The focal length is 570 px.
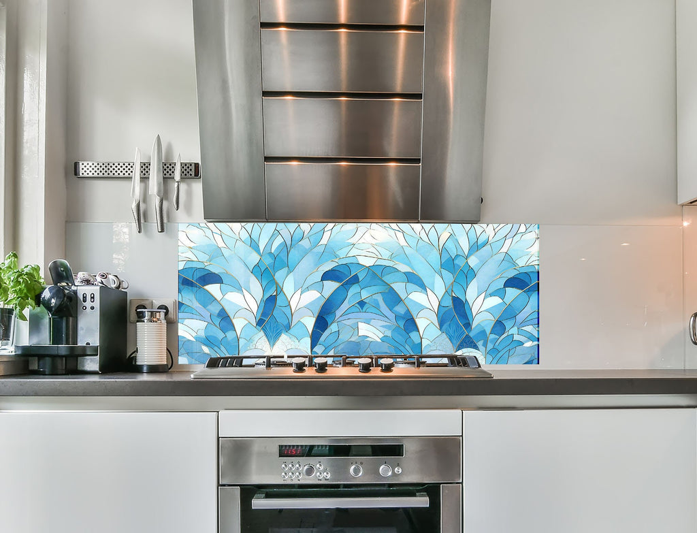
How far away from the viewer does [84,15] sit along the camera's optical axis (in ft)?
6.86

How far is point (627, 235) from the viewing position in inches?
83.7

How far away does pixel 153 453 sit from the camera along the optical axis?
1492 mm

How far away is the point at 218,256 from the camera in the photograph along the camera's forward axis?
2.09 metres

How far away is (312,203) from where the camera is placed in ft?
6.44

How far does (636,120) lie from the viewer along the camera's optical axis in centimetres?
213

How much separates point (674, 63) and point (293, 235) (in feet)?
5.19

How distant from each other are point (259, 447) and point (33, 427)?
0.60 m

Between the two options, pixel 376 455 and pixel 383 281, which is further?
pixel 383 281

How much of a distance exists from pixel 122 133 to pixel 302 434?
4.29 ft

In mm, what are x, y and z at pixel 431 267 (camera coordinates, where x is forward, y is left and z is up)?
(2100, -306, -3)

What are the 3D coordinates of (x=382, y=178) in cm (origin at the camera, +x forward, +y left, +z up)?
(195, -12, 30)

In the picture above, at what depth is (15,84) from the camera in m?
1.97

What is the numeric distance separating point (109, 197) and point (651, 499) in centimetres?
199

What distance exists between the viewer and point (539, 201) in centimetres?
212

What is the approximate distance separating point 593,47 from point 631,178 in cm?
51

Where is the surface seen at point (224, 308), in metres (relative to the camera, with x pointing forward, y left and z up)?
(2.07, 0.45, -0.15)

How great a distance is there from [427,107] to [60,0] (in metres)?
1.37

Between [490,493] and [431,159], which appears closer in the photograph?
[490,493]

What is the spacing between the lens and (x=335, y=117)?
1916 mm

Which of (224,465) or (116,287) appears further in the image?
(116,287)
